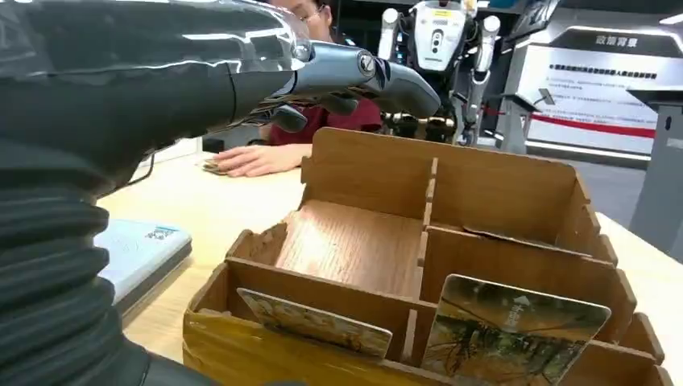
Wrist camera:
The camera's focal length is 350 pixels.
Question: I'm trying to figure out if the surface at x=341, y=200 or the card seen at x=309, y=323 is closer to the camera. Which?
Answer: The card seen at x=309, y=323 sits closer.

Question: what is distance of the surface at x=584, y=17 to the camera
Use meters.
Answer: 4.806 m or so.

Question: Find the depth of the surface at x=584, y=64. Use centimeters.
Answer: It's about 490.0 cm away.

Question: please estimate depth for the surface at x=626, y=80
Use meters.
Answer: It's roughly 4.851 m from the lens.

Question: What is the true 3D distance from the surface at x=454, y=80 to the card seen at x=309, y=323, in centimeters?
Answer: Just about 210.2 cm.

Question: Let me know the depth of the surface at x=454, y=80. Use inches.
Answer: Its depth is about 78.6 in.

